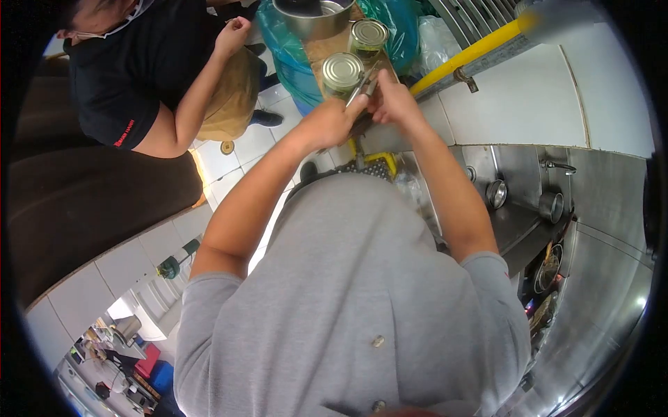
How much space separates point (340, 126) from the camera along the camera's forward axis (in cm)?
32.8

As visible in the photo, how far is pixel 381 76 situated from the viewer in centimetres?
36.4

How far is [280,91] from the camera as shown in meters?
1.298

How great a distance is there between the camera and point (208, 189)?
1.370m

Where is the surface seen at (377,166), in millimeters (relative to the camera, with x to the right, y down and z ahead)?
(297, -272, 1461)

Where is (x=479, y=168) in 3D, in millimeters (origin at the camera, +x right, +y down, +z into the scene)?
(847, -216, 1029)

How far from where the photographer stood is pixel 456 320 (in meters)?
0.169

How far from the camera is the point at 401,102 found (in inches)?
13.56

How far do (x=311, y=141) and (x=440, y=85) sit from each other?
10.09 inches

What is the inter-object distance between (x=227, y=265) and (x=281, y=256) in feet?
0.327

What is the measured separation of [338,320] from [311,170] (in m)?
1.313

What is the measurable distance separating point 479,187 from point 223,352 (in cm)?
138.7

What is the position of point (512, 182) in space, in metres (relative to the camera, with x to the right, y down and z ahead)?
(1.060, -0.138, 0.938)

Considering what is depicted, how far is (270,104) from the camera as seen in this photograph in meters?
1.315

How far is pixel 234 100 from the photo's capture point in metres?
0.548

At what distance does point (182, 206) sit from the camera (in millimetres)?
1179

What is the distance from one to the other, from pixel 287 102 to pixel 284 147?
3.991 feet
